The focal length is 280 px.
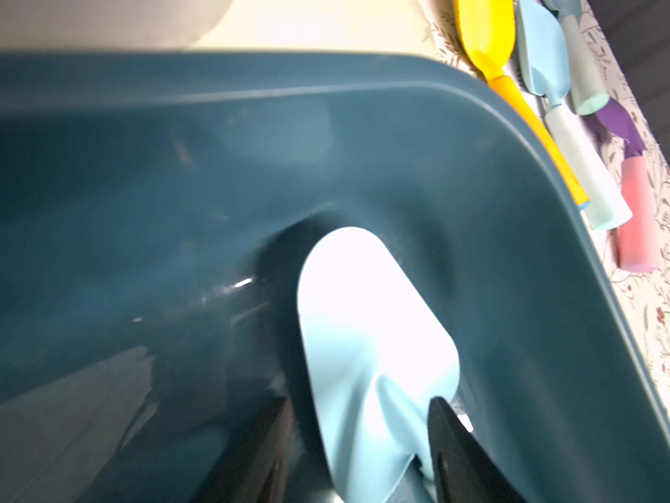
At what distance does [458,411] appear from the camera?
127 millimetres

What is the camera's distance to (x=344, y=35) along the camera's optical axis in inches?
3.87

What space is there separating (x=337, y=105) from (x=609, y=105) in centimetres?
36.6

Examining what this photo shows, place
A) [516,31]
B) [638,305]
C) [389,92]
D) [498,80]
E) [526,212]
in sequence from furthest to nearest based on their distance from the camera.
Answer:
[638,305] → [516,31] → [498,80] → [526,212] → [389,92]

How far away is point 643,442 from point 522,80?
0.26m

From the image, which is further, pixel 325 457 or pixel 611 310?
pixel 325 457

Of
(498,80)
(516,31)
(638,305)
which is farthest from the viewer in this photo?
(638,305)

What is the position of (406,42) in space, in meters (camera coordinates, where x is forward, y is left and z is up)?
(0.111, -0.029, 0.079)

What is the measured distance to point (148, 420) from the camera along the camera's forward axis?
0.282 feet

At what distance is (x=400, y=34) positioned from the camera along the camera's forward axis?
11.1 centimetres

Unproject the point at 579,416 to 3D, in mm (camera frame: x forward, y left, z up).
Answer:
(96, -90, -56)

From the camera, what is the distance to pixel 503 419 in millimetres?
122

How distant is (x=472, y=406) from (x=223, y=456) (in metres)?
0.11

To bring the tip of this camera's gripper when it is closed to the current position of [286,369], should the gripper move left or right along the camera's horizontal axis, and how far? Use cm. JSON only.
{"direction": "left", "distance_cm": 2.5}

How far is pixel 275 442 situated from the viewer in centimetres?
7.9

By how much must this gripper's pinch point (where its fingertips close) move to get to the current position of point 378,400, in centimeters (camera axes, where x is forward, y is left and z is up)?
(1.0, -0.9, -0.2)

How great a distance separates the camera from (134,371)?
87 millimetres

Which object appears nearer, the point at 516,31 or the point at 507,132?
the point at 507,132

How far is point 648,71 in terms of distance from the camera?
387 millimetres

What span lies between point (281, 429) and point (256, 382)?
0.02m

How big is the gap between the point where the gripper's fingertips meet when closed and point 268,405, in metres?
0.03

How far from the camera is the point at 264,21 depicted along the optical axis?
8.6 cm

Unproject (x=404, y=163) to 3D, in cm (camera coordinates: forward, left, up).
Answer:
(9.0, -2.3, 2.7)

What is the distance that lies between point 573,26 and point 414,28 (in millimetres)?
299

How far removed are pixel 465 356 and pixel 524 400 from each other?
0.03 metres

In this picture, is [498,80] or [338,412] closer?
[338,412]

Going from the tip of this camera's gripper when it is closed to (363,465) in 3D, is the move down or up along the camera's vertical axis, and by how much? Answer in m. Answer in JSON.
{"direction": "down", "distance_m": 0.021}
